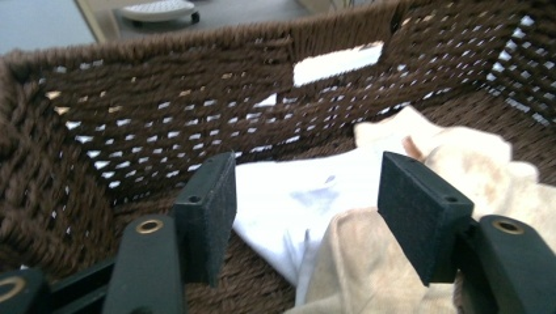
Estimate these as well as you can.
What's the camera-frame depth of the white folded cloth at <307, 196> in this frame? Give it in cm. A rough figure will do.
18
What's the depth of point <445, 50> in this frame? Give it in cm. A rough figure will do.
24
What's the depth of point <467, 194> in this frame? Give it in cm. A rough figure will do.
18
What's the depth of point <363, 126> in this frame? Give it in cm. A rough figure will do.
25
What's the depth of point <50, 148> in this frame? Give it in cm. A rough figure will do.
14
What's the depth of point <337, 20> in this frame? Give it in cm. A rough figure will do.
18
